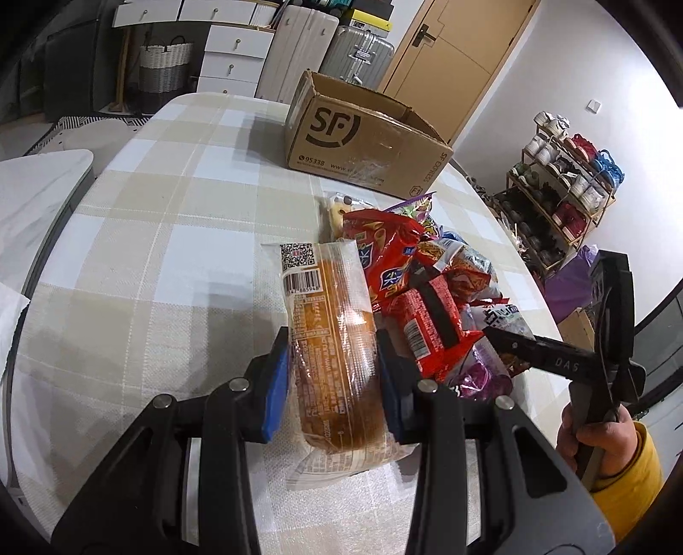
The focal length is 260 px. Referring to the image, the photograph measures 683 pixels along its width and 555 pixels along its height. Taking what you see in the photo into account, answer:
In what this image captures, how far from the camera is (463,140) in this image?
9.118 ft

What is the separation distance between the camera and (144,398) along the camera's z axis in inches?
5.02

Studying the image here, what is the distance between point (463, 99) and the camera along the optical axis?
2313 millimetres

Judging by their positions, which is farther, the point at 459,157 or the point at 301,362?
the point at 459,157

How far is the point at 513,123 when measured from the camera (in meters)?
2.025

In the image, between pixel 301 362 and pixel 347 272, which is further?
pixel 347 272

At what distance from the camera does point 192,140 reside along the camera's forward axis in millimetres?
319

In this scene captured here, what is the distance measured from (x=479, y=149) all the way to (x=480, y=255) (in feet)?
10.157

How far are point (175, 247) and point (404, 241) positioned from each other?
0.206m

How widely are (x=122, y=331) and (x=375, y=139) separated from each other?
0.356 m

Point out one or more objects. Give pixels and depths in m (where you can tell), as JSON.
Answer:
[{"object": "wooden door", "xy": [461, 46]}, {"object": "checked tablecloth", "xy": [170, 255], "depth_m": 0.202}, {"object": "shoe rack", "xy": [563, 188]}, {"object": "yellow sleeve", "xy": [629, 503]}, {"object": "open cardboard box", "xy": [366, 141], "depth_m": 0.322}]

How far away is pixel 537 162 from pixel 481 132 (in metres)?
1.256

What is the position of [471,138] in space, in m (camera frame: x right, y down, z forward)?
(1.701, -1.609, 2.653)

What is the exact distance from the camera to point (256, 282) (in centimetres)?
22.3

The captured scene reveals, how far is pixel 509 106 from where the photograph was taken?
80.68 inches

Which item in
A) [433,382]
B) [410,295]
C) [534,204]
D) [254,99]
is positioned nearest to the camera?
[433,382]

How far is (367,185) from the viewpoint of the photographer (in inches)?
15.10

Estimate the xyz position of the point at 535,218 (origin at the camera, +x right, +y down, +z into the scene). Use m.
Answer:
(1.642, -0.406, 1.655)
